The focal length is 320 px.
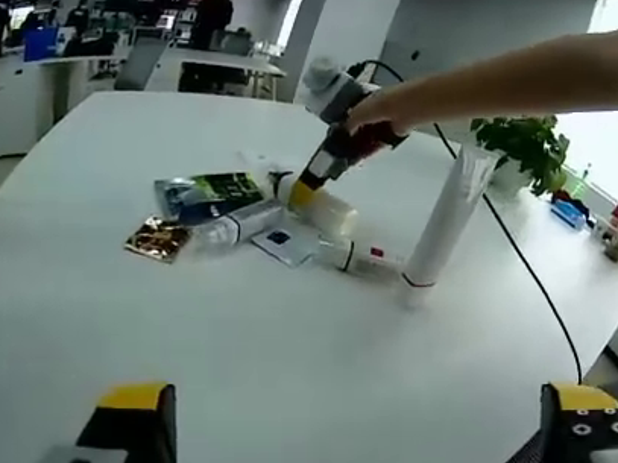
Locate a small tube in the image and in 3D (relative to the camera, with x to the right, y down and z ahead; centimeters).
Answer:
(360, 254), at (5.8, 2.5, 35.6)

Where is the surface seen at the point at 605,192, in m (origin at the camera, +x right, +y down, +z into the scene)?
(2.111, -0.322, 1.562)

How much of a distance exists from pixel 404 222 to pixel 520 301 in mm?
232

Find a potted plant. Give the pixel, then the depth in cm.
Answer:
(529,140), 80.3 cm

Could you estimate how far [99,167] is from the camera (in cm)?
43.6

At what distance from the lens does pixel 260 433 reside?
189mm

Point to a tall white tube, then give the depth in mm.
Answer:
[445, 214], 280 mm

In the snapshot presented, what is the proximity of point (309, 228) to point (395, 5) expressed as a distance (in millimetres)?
3087

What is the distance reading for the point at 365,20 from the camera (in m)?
2.487

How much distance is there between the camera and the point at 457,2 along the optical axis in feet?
8.324

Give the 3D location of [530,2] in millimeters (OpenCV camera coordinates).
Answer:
(1891, -2168, 1821)

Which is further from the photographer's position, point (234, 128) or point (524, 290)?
point (234, 128)

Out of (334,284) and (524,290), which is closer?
(334,284)

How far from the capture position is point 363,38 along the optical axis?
2.613 m

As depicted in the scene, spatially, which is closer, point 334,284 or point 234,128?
point 334,284

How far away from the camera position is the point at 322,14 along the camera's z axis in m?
2.350

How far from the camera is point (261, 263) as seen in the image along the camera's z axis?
347mm

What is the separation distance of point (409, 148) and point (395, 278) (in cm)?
77.3

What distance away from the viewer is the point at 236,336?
0.258 metres

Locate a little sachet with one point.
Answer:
(281,242)

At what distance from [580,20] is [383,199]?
9.111 feet

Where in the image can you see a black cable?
[539,277]
